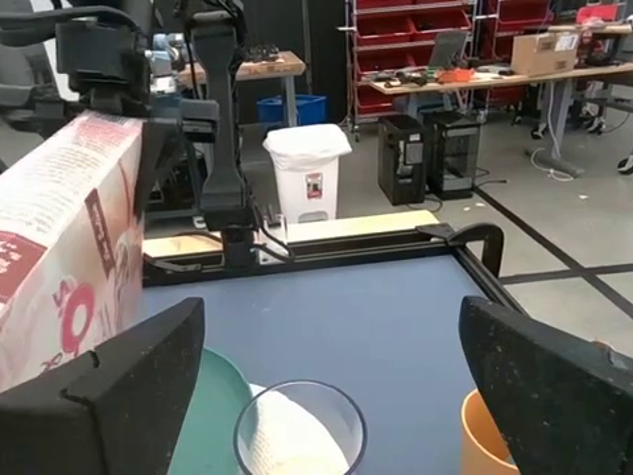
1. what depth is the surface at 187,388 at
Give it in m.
Approx. 0.09 m.
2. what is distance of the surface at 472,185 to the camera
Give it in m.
Approx. 3.24 m.
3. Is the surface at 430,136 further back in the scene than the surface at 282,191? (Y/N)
Y.
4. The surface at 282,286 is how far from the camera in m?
Approx. 0.68 m.
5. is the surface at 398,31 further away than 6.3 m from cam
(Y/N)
N.
